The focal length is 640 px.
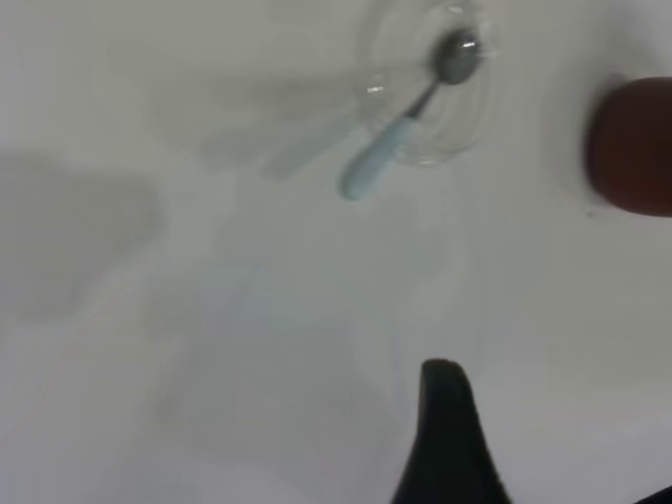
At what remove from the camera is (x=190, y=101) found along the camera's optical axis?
0.816ft

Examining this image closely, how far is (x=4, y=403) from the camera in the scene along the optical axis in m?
0.223

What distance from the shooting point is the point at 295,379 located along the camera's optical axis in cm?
30.9

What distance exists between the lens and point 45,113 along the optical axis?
216 millimetres

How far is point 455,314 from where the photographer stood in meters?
0.382

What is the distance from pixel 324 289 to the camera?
311 millimetres

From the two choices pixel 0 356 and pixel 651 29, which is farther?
pixel 651 29

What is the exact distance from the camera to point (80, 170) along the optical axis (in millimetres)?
226

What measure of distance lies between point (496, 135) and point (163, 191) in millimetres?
208

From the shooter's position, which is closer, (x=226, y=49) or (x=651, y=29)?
(x=226, y=49)

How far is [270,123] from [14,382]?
139mm

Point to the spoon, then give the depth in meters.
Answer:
(394, 142), 0.323 meters

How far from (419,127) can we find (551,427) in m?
0.274

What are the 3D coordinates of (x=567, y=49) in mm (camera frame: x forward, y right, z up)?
(406, 140, 131)

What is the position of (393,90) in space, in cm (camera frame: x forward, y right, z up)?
(31.6, 2.5, 8.3)

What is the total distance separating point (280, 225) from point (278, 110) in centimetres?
5.0

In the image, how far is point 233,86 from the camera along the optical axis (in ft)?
0.853

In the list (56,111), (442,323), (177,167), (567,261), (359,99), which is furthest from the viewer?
(567,261)
